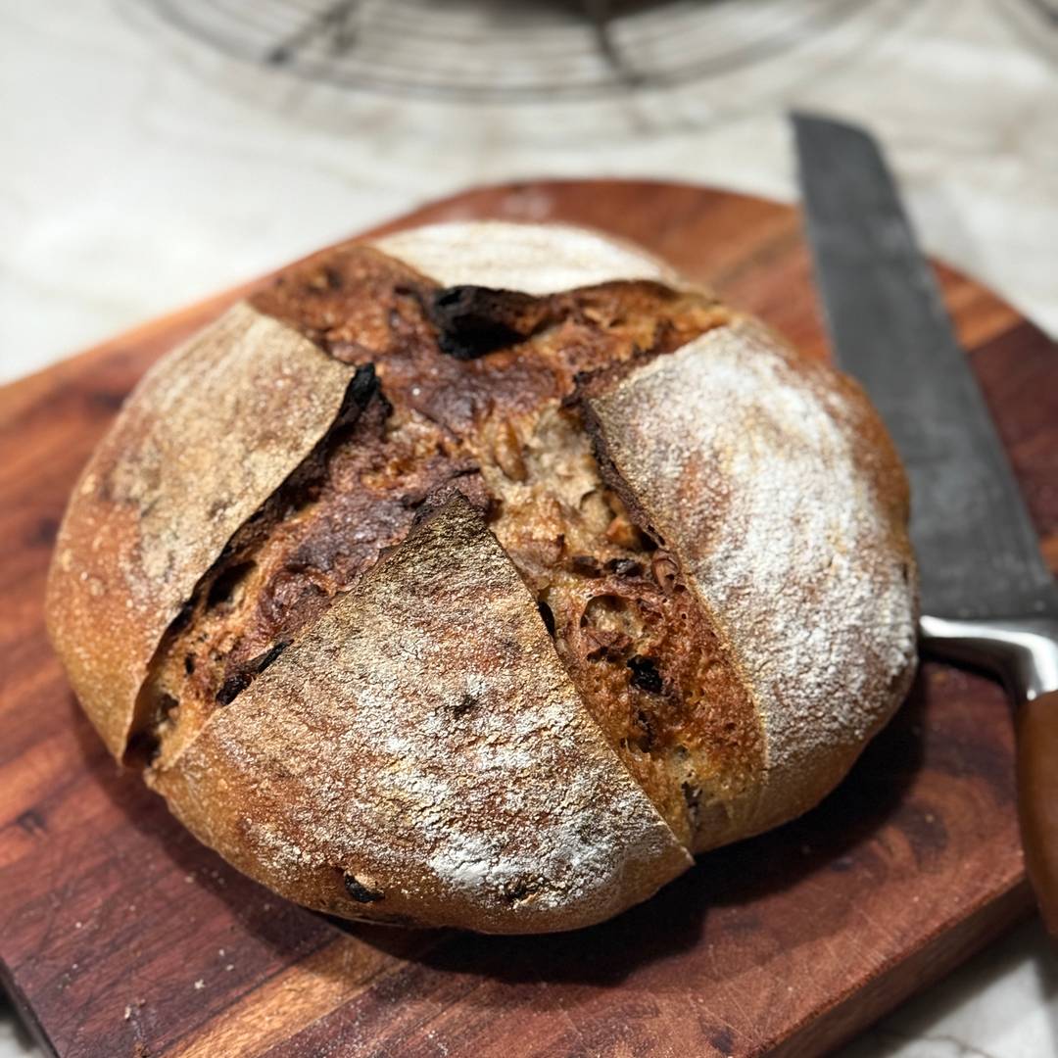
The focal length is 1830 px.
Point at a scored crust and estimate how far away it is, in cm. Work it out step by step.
Position in the image: (587, 553)
Opposite edges: (54, 591), (911, 565)
Size in the image = √((911 − 54)² + (591 − 565)²) = 857 px
Real size ≈ 21.0 cm
Depth = focal length × real size ÷ size in the image = 1830 × 21.0 ÷ 857 = 44.8 cm
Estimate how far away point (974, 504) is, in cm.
53.7
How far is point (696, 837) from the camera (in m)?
0.455
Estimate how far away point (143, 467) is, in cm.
47.1
